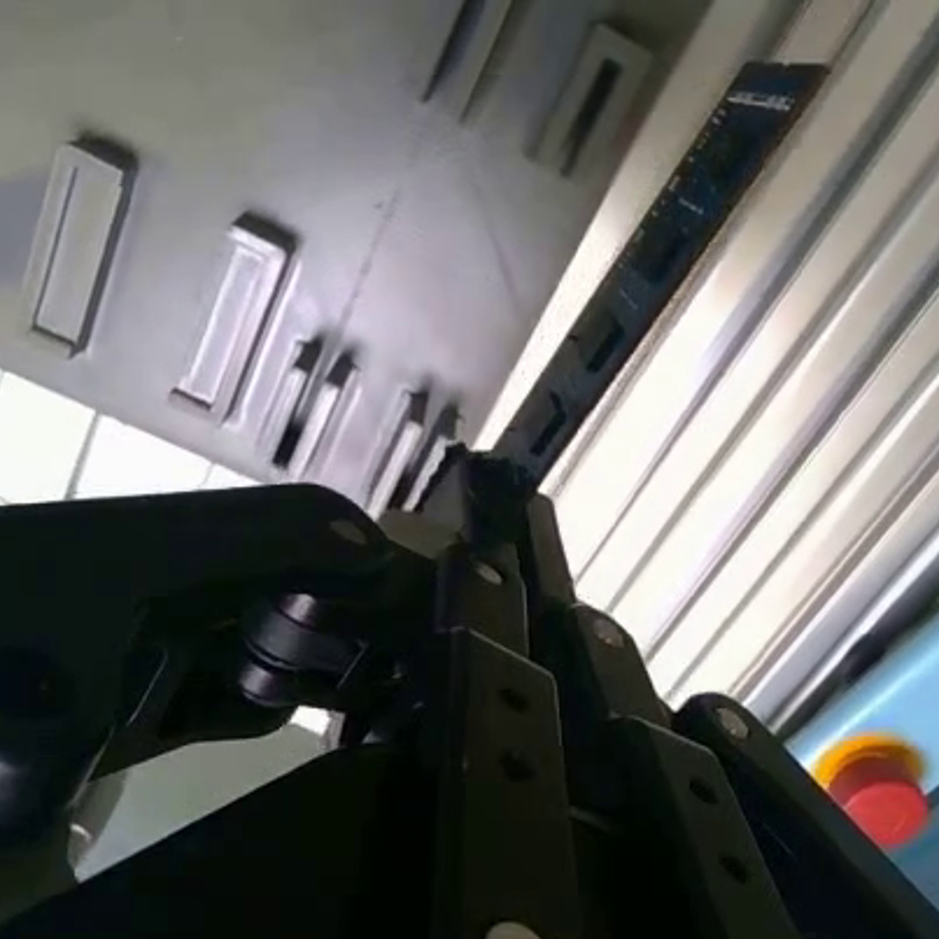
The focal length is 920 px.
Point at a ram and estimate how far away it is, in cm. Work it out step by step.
Pixel: (641, 259)
Edges: (514, 457), (788, 66)
Apparent size = √((788 - 514)² + (457 - 66)²) = 477 px
Real size ≈ 7.1 cm
Depth = focal length × real size / apparent size = 920 × 7.1 / 477 = 13.7 cm
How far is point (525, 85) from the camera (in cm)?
24.3
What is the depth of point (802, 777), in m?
0.11
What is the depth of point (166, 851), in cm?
6.7
